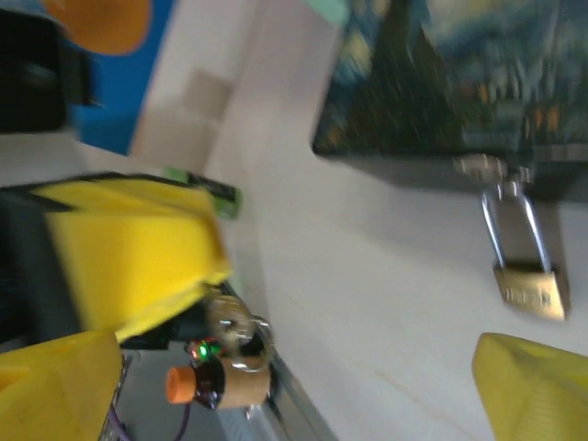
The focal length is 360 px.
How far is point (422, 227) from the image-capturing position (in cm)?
25.9

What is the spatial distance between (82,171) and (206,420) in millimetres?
454

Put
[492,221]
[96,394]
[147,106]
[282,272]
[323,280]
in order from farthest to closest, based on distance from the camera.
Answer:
1. [147,106]
2. [282,272]
3. [323,280]
4. [492,221]
5. [96,394]

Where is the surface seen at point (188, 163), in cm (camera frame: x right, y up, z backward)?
(-20.1, 11.2, -70.1)

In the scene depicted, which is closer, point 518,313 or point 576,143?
point 576,143

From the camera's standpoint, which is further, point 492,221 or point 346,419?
point 346,419

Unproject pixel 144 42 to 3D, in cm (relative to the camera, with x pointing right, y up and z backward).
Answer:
(-24.8, 29.9, -60.2)

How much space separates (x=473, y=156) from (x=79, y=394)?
15.3 cm

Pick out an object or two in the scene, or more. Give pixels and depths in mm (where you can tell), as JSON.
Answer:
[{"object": "padlock", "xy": [525, 287], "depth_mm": 177}, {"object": "key", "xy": [235, 329]}]

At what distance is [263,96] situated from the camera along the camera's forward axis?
545 millimetres

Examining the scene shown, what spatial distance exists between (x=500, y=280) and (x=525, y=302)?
0.050 feet

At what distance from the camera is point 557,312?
17.3 centimetres

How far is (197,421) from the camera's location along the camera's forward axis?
18.45 inches

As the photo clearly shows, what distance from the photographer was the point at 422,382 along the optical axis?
9.13 inches

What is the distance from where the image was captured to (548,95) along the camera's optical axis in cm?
12.8

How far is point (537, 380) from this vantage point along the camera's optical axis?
0.07 meters

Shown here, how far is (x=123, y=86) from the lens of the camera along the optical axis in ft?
1.99

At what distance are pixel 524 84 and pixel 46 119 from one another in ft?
0.60
